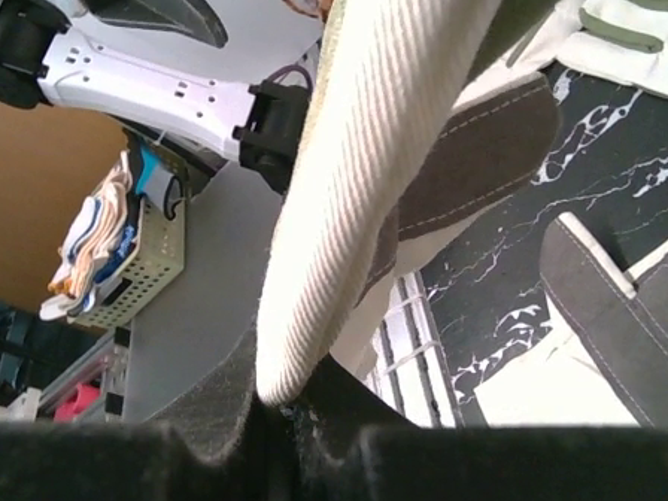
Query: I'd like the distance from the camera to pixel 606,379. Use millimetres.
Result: about 364 millimetres
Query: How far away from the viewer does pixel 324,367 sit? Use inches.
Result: about 4.0 inches
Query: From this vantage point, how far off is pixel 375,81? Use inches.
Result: about 2.7 inches
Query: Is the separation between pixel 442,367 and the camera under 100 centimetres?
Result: yes
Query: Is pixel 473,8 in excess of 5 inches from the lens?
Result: no
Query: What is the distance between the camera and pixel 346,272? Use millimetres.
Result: about 80 millimetres
